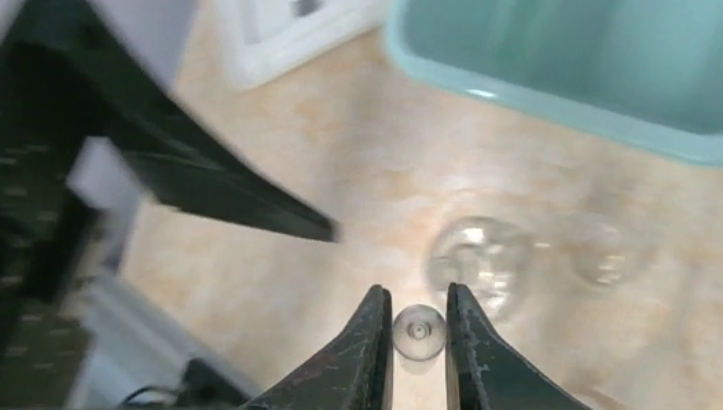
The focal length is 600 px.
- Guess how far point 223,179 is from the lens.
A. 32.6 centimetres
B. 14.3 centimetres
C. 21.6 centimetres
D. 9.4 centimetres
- C.
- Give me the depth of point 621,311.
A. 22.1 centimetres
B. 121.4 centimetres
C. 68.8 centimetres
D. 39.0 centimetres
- D.
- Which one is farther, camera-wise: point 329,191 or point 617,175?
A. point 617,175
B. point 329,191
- B.
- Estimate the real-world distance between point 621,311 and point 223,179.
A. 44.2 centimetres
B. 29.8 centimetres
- B.
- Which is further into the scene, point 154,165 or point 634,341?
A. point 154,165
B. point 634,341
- B.
